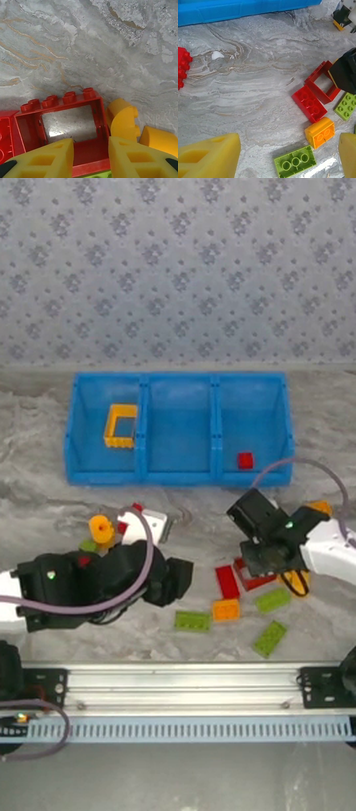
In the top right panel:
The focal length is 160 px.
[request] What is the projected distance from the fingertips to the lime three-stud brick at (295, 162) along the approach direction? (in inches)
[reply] Around 3.8 inches to go.
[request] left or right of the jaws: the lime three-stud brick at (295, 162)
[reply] I'd say right.
